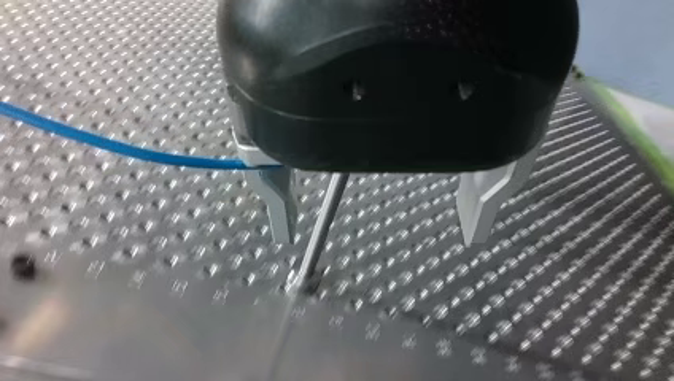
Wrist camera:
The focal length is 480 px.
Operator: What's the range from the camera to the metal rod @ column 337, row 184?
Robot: 8.9 inches
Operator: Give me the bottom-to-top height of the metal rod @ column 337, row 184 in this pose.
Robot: 2.9 inches
